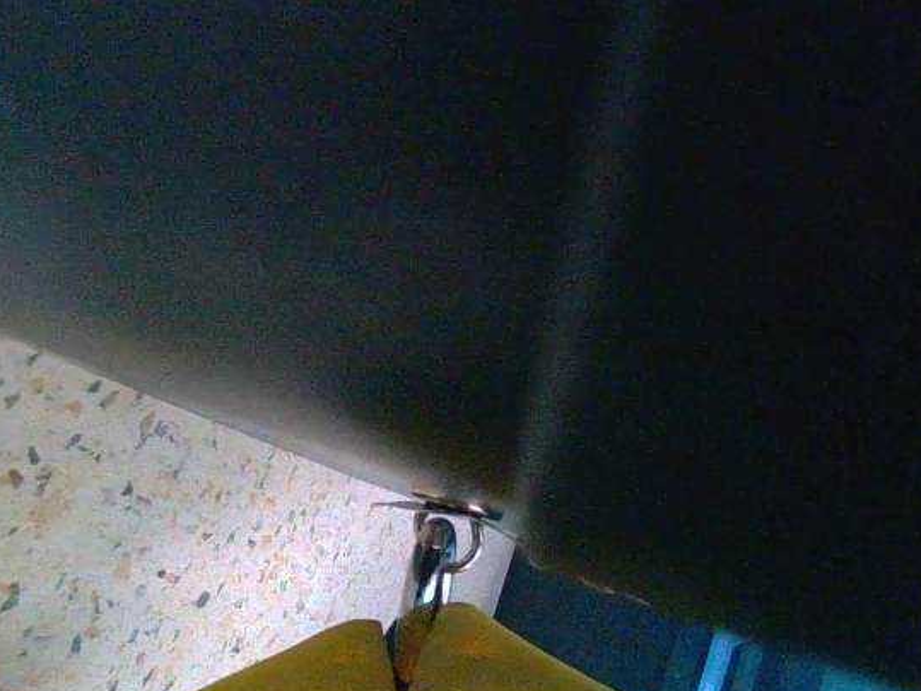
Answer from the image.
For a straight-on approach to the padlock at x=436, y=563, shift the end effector 4 mm to the right and 18 mm up.
